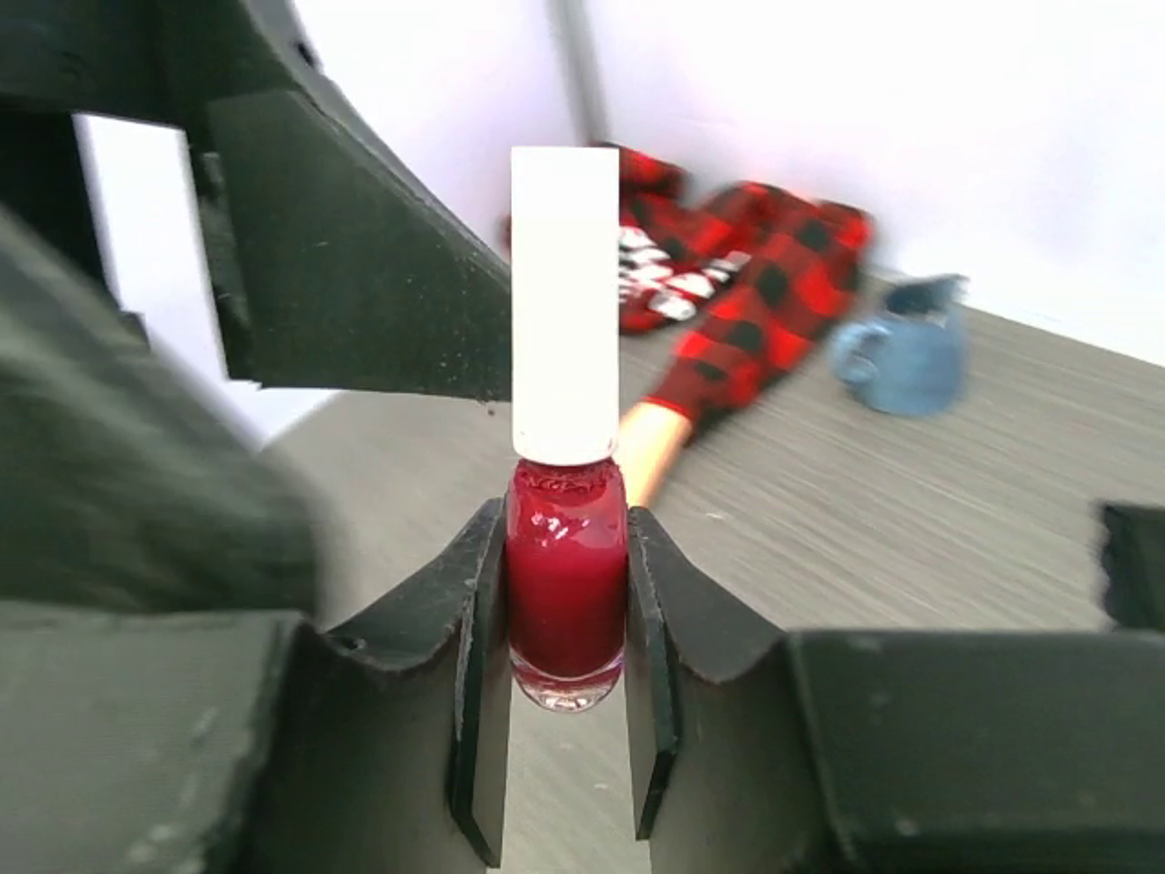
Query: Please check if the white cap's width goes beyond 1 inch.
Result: Nope
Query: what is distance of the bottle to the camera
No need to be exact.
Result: That's 4 inches.
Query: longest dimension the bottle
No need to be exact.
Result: close to 3 inches
